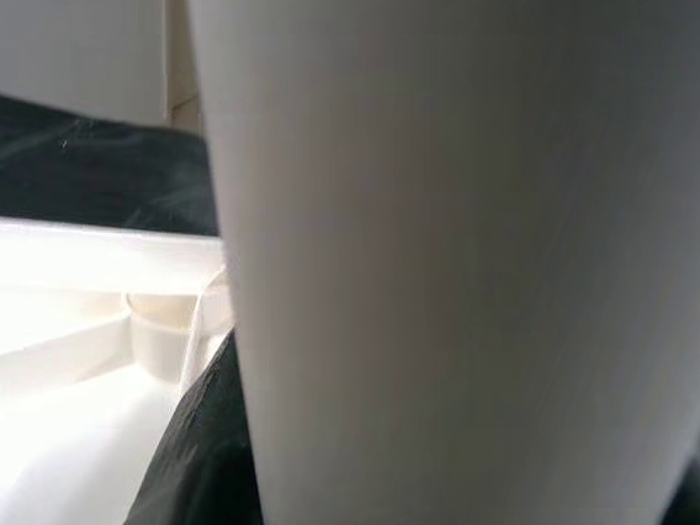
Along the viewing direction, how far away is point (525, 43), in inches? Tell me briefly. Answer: Looking through the camera, point (525, 43) is about 1.8 inches away.
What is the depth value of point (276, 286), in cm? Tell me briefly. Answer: The z-distance from the camera to point (276, 286) is 6.2 centimetres.
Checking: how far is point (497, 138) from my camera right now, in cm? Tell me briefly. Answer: Point (497, 138) appears at a camera distance of 4.8 centimetres.
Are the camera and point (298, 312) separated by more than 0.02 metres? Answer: yep
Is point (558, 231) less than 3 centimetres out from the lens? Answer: nope
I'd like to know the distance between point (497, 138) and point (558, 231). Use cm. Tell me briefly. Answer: Point (497, 138) and point (558, 231) are 1.2 centimetres apart.
